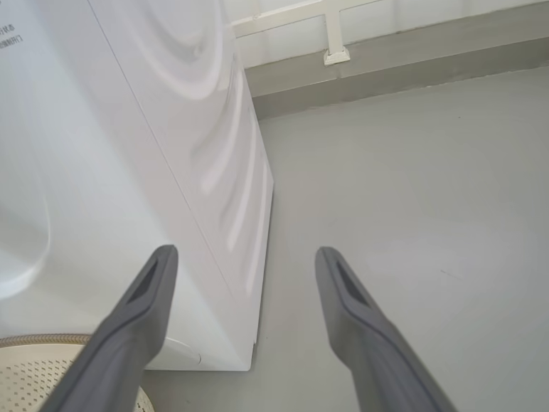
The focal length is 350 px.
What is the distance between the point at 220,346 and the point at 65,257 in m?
0.210

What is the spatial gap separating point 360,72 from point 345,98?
7.7cm

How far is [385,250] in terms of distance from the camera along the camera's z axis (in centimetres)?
60.8

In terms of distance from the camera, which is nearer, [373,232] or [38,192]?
[38,192]

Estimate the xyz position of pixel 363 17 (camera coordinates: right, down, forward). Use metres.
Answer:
(0.272, -0.582, 1.149)

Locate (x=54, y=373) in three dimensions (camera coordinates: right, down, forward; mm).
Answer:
(-331, 254, 478)

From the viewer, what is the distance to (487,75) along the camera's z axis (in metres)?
0.992

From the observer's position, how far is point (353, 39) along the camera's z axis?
119.3 cm

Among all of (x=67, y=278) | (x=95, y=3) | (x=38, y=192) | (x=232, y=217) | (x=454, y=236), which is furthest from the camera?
(x=454, y=236)

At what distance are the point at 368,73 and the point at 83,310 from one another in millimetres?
929

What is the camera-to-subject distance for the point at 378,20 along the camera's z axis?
1.154m

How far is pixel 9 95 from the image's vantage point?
0.715 ft

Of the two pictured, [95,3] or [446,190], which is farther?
[446,190]

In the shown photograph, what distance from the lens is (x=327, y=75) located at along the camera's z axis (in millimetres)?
1060

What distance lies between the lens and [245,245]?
52.6 centimetres

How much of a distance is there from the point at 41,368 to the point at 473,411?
573 mm

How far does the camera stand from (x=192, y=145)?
37.3 centimetres
